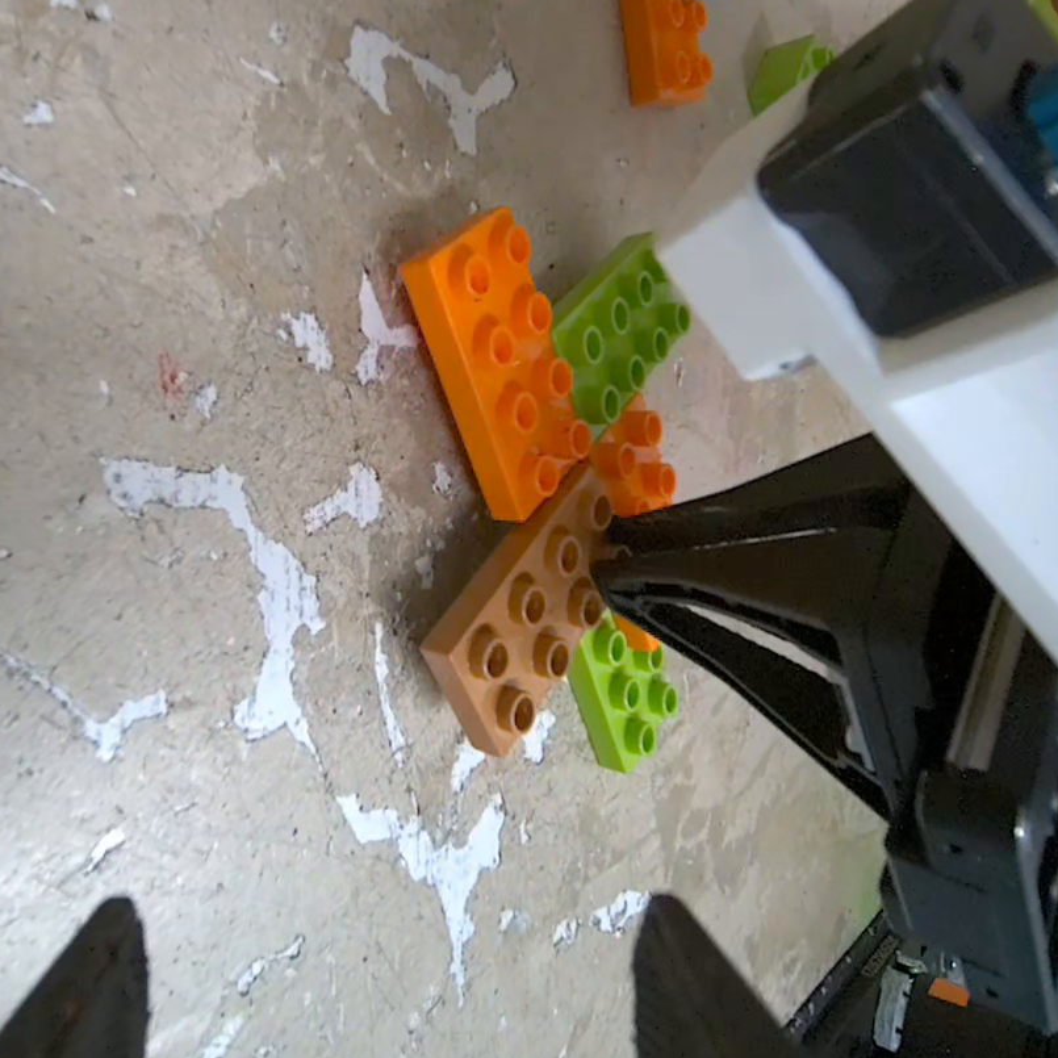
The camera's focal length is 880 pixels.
> What depth would a depth sensor at the camera report for the orange brick near (484, 312)?
I'd estimate 20.0 centimetres.
> What size is the orange brick near (484, 312) along its longest edge?
Probably 6.3 centimetres.
